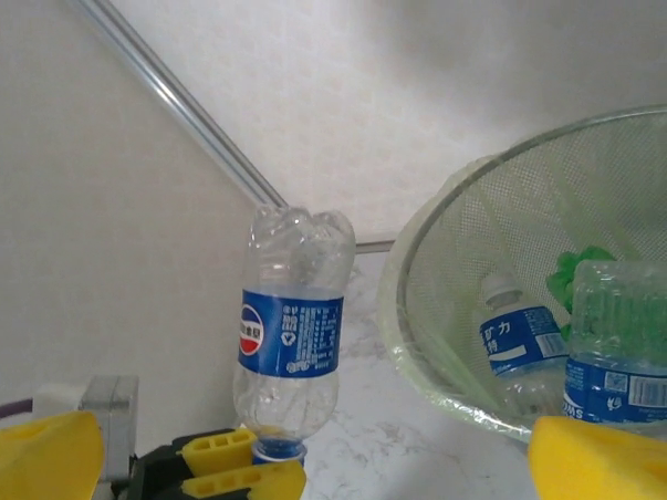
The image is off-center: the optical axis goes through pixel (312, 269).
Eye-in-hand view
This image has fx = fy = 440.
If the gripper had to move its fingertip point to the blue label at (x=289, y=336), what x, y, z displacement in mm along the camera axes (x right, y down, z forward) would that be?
(-13, -2, 128)
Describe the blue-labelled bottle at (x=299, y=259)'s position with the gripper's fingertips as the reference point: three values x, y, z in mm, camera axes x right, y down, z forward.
(-8, -41, 134)
